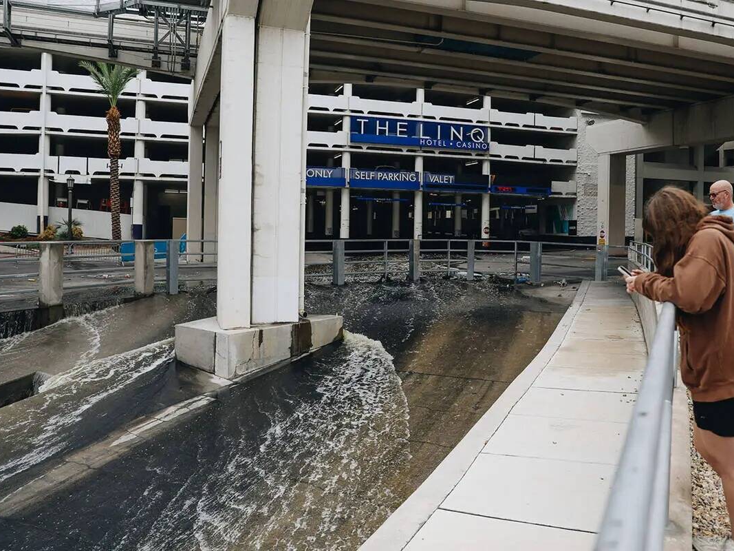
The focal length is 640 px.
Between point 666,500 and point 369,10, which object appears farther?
point 369,10

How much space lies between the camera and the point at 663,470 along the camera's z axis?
6.34 ft

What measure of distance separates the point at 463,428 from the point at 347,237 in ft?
119

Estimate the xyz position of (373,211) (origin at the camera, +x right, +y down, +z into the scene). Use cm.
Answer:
(53, -487, 4881)

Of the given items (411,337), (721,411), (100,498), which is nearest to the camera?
(721,411)

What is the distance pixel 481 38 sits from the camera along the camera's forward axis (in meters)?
15.9

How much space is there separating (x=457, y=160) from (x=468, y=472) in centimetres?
4377

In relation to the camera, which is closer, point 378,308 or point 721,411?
point 721,411

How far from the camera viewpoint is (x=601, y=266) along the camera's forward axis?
1779 cm

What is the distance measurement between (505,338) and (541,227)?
131 ft

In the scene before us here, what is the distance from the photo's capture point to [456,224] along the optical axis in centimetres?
4586

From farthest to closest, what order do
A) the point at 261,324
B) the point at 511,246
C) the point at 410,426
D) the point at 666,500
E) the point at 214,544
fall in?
the point at 511,246 → the point at 261,324 → the point at 410,426 → the point at 214,544 → the point at 666,500

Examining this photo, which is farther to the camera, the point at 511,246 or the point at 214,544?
the point at 511,246

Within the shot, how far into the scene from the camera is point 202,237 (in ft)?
79.2

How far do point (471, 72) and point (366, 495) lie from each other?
1639 centimetres

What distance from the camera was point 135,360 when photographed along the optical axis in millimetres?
9207

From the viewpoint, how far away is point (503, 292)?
16.1 metres

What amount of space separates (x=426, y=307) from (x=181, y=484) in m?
8.86

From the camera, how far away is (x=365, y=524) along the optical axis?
4.43m

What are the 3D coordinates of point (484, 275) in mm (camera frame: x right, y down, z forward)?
(3655, -10, 19987)

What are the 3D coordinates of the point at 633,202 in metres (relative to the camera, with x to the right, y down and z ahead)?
(18.01, -4.94, 43.32)

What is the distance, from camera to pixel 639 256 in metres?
13.6

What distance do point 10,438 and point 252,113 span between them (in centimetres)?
479
